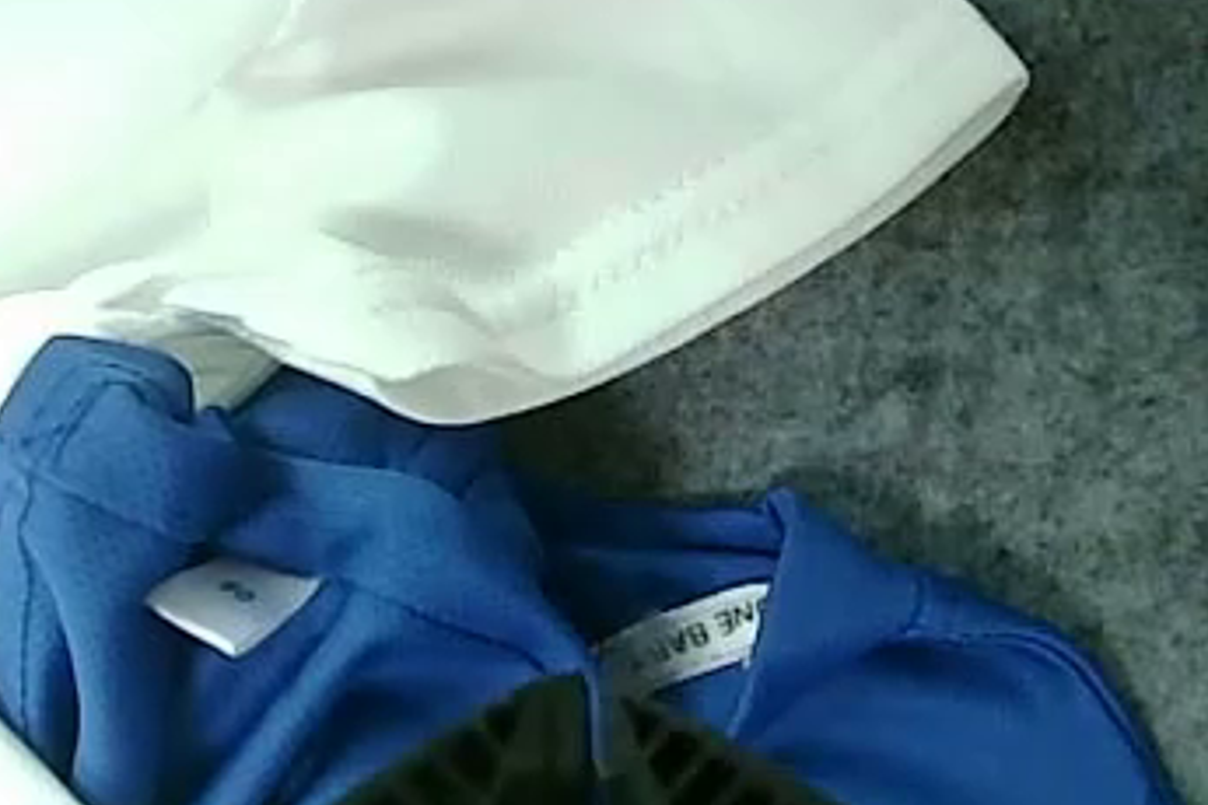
Scanning the photo from its right edge to its left, does the centre come before or after the blue shirt at [929, 705]? Return JSON.
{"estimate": "after"}
After spinning the image a half circle, would the white shirt at [407, 29] lie right or left of centre? Return JSON.
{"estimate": "right"}
Starting from the centre of the picture, which direction leads toward the white shirt at [407, 29], right or left? Return JSON.
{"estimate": "left"}
